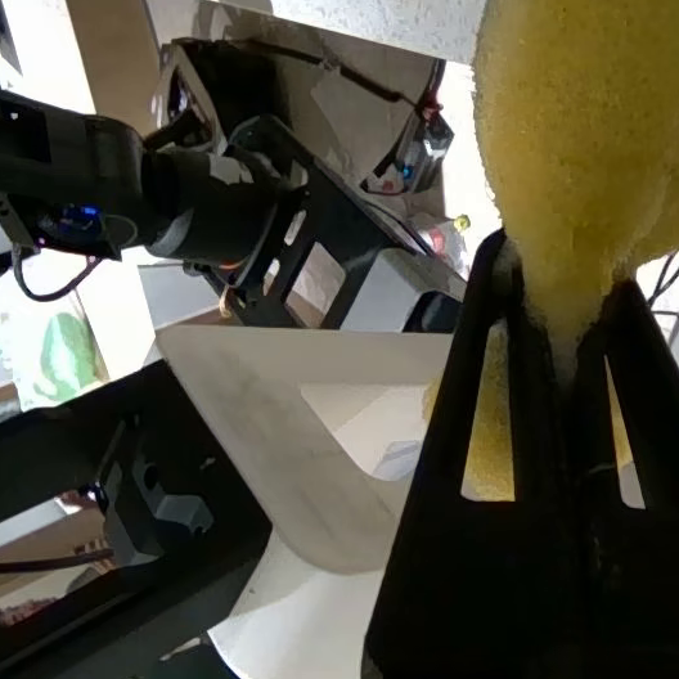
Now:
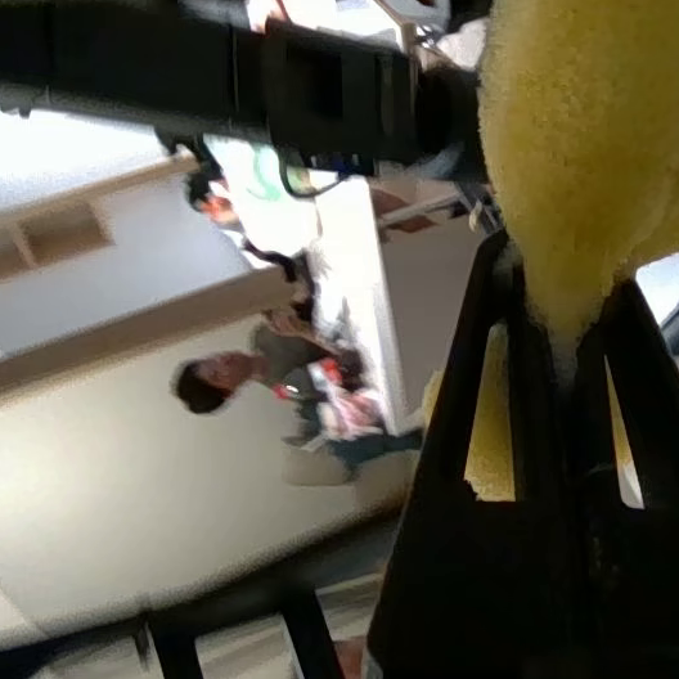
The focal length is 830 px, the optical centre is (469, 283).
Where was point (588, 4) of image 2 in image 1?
moved
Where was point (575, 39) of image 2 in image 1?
moved
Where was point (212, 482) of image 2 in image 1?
out of view
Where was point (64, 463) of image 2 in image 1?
out of view
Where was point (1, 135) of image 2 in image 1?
out of view
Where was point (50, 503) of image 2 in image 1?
out of view
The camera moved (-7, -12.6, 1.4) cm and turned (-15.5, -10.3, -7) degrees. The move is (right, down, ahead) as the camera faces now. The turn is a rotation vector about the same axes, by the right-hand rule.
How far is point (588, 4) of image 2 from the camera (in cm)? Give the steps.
Same point in image 1: it moved, so can't triangulate
Depth: about 9.2 cm
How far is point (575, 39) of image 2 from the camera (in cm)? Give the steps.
Same point in image 1: it moved, so can't triangulate
Depth: about 9.3 cm
